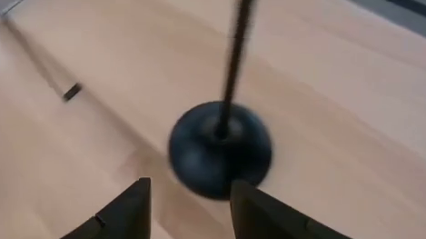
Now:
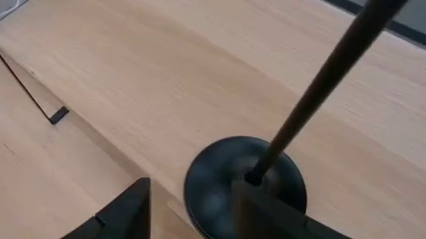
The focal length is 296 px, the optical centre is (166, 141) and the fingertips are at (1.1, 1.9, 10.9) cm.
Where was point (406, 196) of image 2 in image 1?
[363, 154]
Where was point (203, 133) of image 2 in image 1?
[187, 100]
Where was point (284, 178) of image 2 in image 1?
[253, 136]
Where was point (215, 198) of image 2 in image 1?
[193, 153]
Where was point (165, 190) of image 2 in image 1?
[154, 150]
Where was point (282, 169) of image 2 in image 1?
[249, 127]
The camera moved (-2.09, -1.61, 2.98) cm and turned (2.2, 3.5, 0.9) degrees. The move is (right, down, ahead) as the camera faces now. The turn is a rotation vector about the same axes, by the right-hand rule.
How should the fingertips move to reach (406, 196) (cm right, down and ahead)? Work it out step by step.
Match in image 1: (363, 154)
Lens distortion: small
With the camera's turn undone = (363, 154) rotated by (-2.2, -3.5, -0.9) degrees = (339, 162)
Shift in x = 339 - 406 = -67 px
Pixels from centre = 339 - 166 = 173 px
Depth = (focal length * move right - pixels from centre * move ahead) / shift = (296 * (-2.09) - 173 * 2.98) / (-67) = (-618.64 - 515.54) / (-67) = -1134.18 / (-67) = 16.9 cm
Right of the camera = (x - centre x) * depth / focal length = (406 - 166) * 16.9 / 296 = 13.7 cm
Down from the camera = (y - centre y) * depth / focal length = (196 - 141) * 16.9 / 296 = 3.1 cm
From the fingertips = (right, down, depth) - fingertips = (13.7, 3.1, 16.9) - (1.1, 1.9, 10.9) = (12.6, 1.2, 6.0) cm
Between the fingers? no
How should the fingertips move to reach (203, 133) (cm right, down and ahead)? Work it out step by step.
Match in image 1: (187, 100)
Lens distortion: small
With the camera's turn undone = (187, 100) rotated by (-2.2, -3.5, -0.9) degrees = (168, 111)
Shift in x = 168 - 203 = -35 px
Pixels from centre = 168 - 166 = 2 px
Depth = (focal length * move right - pixels from centre * move ahead) / shift = (296 * (-2.09) - 2 * 2.98) / (-35) = (-618.64 - 5.96) / (-35) = -624.6 / (-35) = 17.8 cm
Right of the camera = (x - centre x) * depth / focal length = (203 - 166) * 17.8 / 296 = 2.2 cm
Down from the camera = (y - centre y) * depth / focal length = (133 - 141) * 17.8 / 296 = -0.5 cm
From the fingertips = (right, down, depth) - fingertips = (2.2, -0.5, 17.8) - (1.1, 1.9, 10.9) = (1.1, -2.4, 6.9) cm
Between the fingers? no
